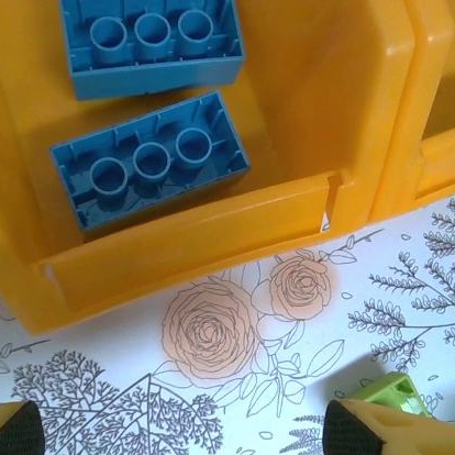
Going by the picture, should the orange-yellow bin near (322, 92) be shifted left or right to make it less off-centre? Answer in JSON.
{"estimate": "left"}
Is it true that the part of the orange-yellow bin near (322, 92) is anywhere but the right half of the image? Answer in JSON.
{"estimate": "no"}
